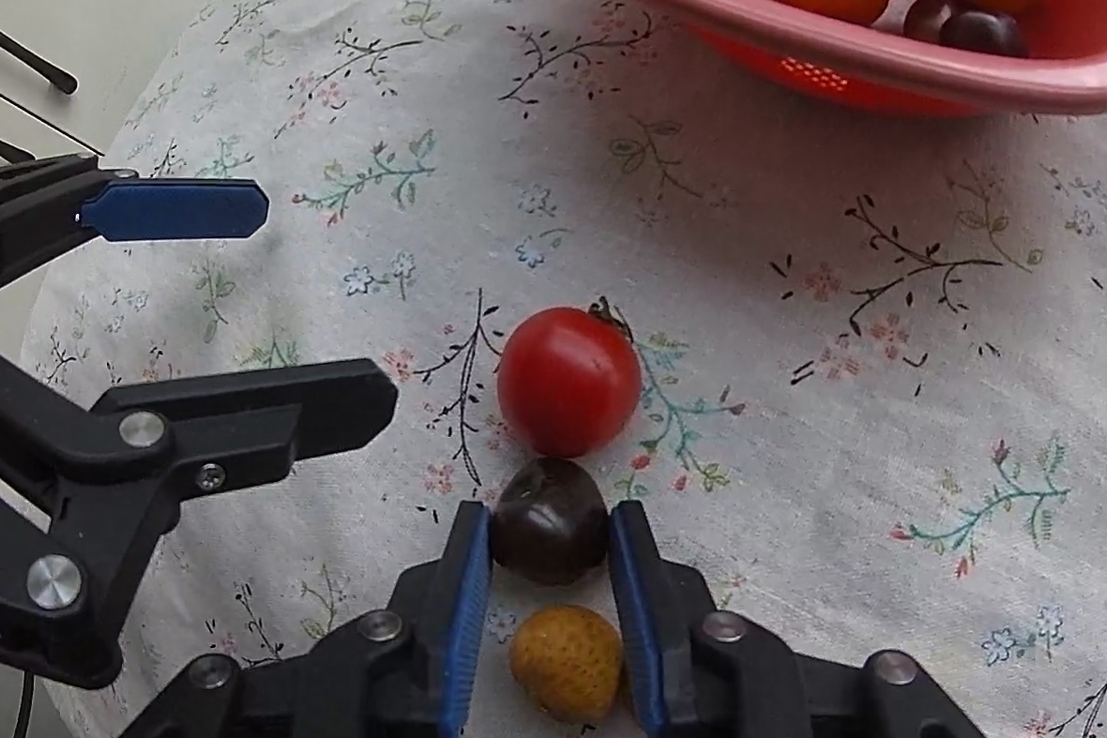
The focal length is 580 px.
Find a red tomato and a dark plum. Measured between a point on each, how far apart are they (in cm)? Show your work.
Red tomato: pixel (568, 380), depth ~ 11.6 cm
Dark plum: pixel (549, 534), depth ~ 11.1 cm
Gap in the image plane ~ 3.1 cm
Depth gap = 11.6 - 11.1 = 0.5 cm
Distance = sqrt(gap in the image plane**2 + depth gap**2) = sqrt(3.1**2 + 0.5**2) = 3.1 cm
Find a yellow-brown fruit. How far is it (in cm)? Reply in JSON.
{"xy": [568, 661], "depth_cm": 10.6}
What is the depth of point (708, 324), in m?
0.134
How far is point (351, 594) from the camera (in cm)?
14.3
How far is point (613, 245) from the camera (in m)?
0.145
